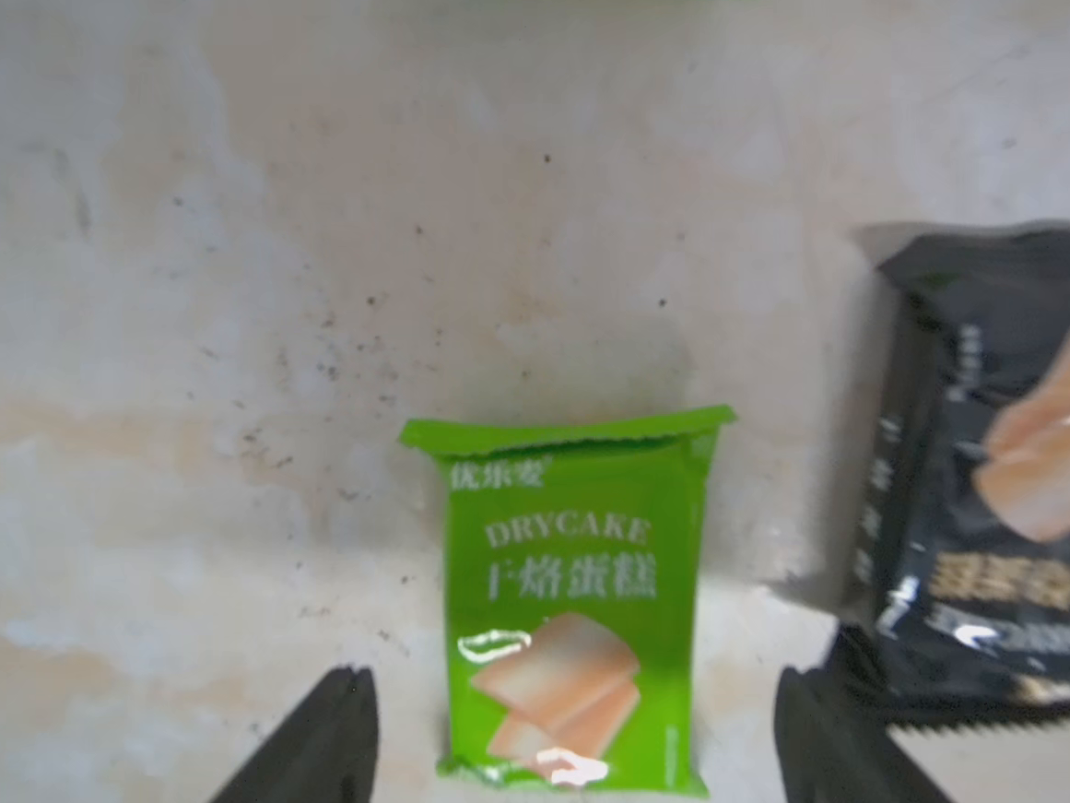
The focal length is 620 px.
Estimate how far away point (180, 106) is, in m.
0.100
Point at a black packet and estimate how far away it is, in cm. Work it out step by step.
Position in the image: (1050, 328)
Opposite edges: (1006, 721), (1052, 230)
Apparent span = √((1052 - 1006)² + (721 - 230)²) = 493 px
Real span ≈ 7.9 cm
Distance = focal length × real span / apparent span = 620 × 7.9 / 493 = 9.9 cm
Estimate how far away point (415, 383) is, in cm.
10.9
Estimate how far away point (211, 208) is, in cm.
10.3
